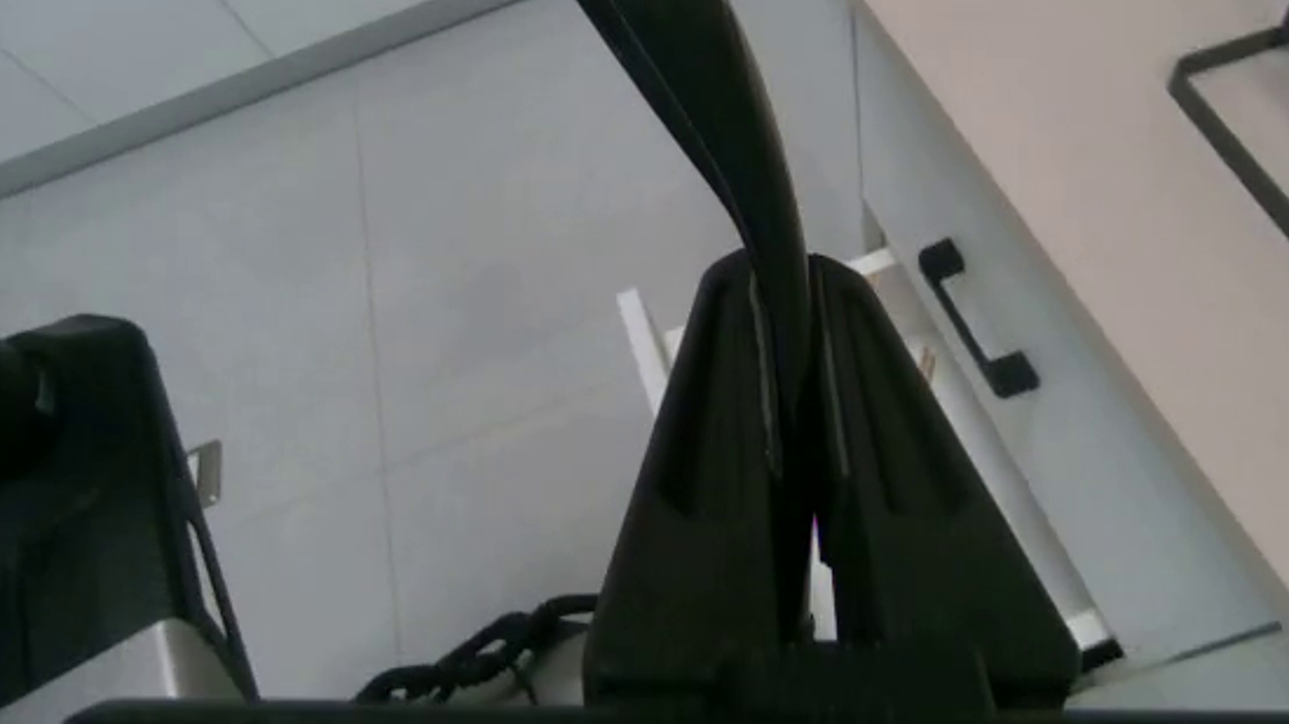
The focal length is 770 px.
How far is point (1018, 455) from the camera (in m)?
0.486
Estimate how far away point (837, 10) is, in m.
0.510
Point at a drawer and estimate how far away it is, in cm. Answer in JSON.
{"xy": [1180, 598], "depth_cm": 33.7}
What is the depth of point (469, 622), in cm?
109.8
